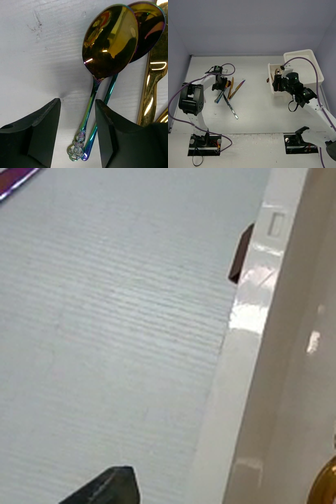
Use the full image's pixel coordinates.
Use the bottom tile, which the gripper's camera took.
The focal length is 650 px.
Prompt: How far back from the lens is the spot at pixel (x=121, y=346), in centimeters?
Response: Approximately 38.9 centimeters

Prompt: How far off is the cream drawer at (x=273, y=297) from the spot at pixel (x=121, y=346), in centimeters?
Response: Approximately 17.8 centimeters

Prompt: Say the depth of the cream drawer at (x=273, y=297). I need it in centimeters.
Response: Approximately 22.4 centimeters

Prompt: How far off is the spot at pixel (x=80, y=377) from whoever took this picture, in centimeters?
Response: Approximately 39.0 centimeters

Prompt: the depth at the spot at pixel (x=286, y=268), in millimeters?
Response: Approximately 234 millimeters

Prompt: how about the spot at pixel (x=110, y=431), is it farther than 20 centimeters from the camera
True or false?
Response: True

